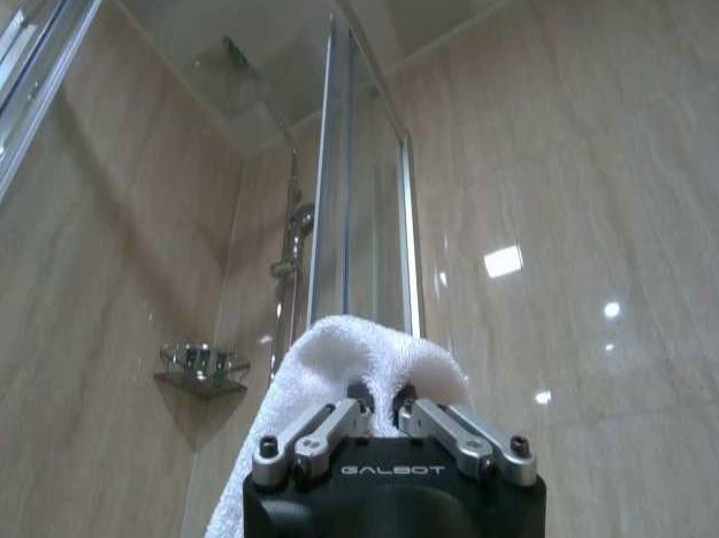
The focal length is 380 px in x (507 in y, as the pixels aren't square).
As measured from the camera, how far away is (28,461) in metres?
0.917

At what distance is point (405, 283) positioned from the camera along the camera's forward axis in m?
1.090

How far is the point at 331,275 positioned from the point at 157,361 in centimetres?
85.2

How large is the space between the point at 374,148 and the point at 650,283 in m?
0.754

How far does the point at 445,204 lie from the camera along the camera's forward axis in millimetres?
1194

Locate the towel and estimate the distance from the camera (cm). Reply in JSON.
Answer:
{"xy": [358, 352], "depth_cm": 20.8}

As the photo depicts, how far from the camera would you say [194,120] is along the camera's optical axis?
1.630 meters

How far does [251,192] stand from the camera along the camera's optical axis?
5.655 ft

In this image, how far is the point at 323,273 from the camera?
71.8 centimetres

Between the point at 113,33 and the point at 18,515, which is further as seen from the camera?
the point at 113,33

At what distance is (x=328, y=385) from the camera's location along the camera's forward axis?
211 millimetres

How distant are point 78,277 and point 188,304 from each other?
0.370m

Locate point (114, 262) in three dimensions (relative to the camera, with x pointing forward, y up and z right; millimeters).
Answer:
(1199, 15, -785)

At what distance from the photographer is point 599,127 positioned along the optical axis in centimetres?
103.8

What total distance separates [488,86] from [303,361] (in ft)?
4.204

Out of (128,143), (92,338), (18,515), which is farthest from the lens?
(128,143)

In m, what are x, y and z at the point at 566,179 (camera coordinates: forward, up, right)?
(1.029, 0.186, 0.575)

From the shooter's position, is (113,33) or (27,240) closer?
(27,240)
